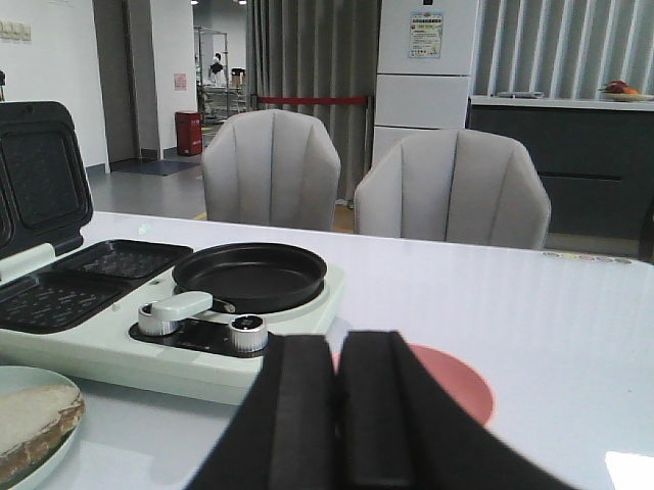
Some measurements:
the point at (176,397) depth:
44.8 centimetres.
the point at (405,104) depth value:
319.5 centimetres.
depth reading for the point at (335,476):
7.8 centimetres.
nearer of the point at (321,403) and the point at (317,164):
The point at (321,403).
the point at (36,199) distance from lens:
60.1 centimetres.
spatial distance the point at (321,403) to the point at (317,164):
170.0 centimetres.
the point at (79,284) range from camera:
54.3 centimetres.
the point at (405,104) to the point at (335,476) straight line:
327.2 centimetres.
